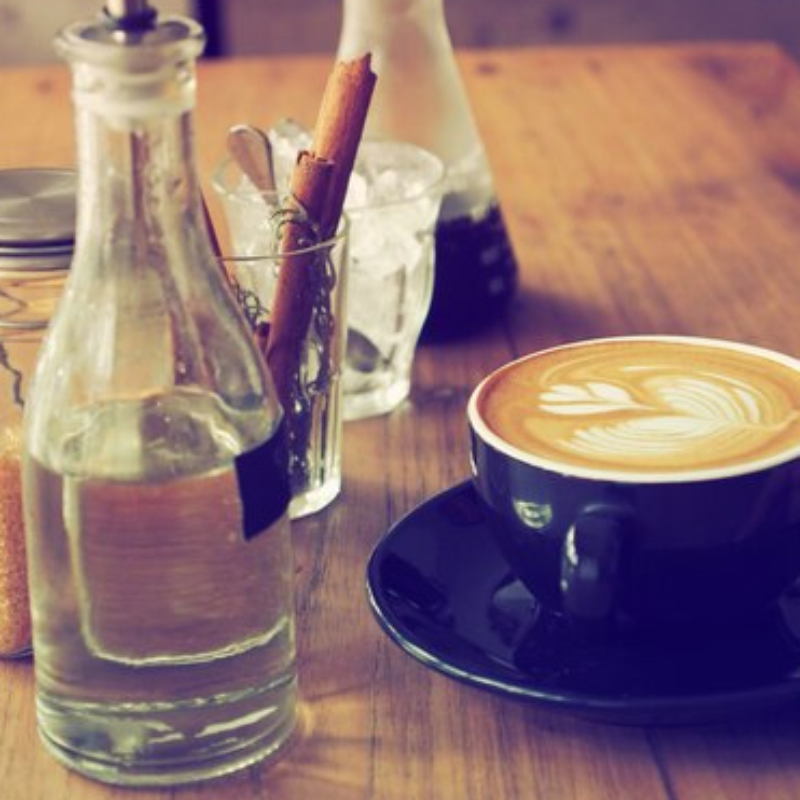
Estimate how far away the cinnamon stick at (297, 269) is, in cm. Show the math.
Endpoints: (366, 53), (279, 398)
Actual span: about 15.9 cm
Apparent span = sqrt((366 - 279)^2 + (398 - 53)^2) = 356 px
Focal length: about 1810 px
Depth = focal length * actual span / apparent span = 1810 * 15.9 / 356 = 80.8 cm
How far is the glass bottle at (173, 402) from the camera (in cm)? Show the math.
Endpoints: (106, 16), (154, 788)
Actual span: about 26.9 cm
Apparent span = sqrt((154 - 106)^2 + (788 - 16)^2) = 773 px
Depth = focal length * actual span / apparent span = 1810 * 26.9 / 773 = 63.0 cm
